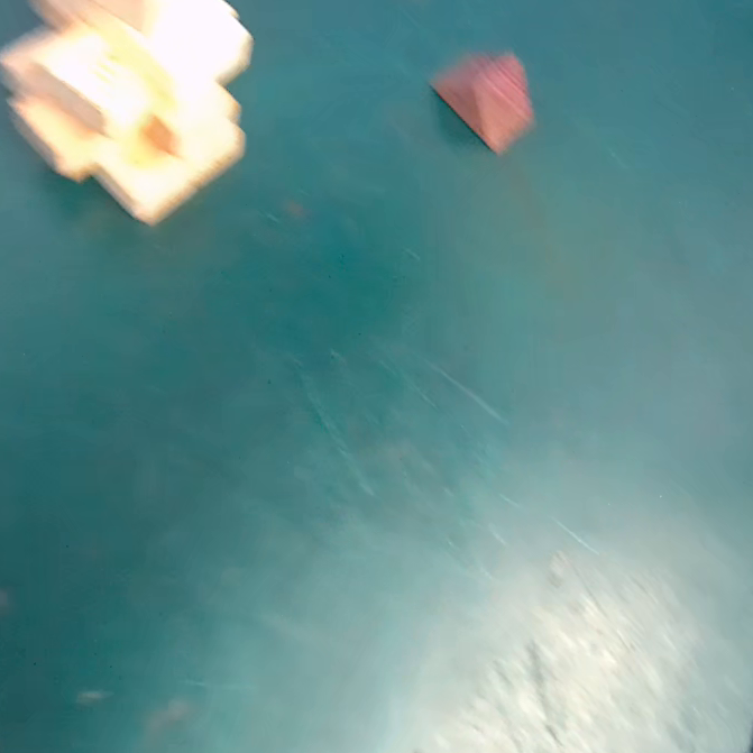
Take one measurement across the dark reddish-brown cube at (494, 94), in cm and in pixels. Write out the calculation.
Actual size ≈ 4.0 cm
Opposite edges: (461, 60), (527, 128)
Size in the image = √((527 − 461)² + (128 − 60)²) = 95 px
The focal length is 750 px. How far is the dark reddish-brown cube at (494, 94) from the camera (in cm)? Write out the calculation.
Distance from the camera = focal length × actual size / size in the image = 750 × 4.0 / 95 = 31.6 cm
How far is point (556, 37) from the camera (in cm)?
36.7
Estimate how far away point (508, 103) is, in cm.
32.7
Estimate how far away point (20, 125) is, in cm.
28.1
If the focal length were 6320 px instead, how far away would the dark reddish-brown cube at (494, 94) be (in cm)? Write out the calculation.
Distance from the camera = focal length × actual size / size in the image = 6320 × 4.0 / 95 = 266.1 cm
